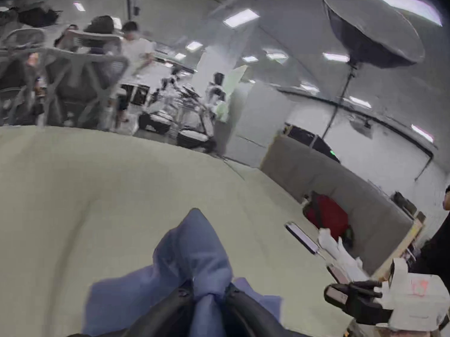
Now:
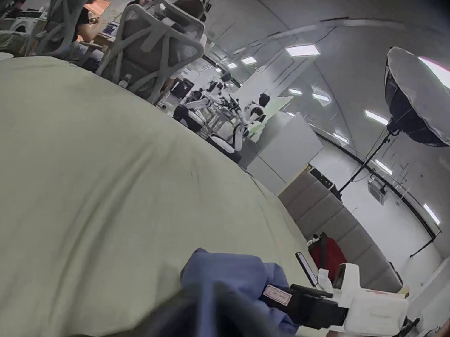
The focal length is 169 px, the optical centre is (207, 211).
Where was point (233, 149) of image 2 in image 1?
[206, 136]
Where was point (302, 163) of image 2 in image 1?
[276, 126]
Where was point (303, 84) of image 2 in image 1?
[255, 49]
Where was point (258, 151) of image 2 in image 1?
[231, 129]
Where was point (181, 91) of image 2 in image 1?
[140, 98]
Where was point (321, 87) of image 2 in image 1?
[273, 45]
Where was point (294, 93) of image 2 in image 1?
[248, 61]
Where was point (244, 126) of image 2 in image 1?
[208, 111]
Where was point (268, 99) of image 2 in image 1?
[222, 77]
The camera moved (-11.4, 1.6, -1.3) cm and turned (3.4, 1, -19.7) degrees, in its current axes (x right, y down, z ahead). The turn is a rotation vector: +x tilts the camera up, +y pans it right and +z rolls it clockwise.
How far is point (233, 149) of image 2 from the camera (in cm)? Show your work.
Same point in image 1: (206, 136)
Lens distortion: too large to triangulate
Estimated depth ≈ 290.4 cm
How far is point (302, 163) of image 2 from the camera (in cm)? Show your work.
Same point in image 1: (276, 126)
Lens distortion: too large to triangulate
Estimated depth ≈ 310.6 cm
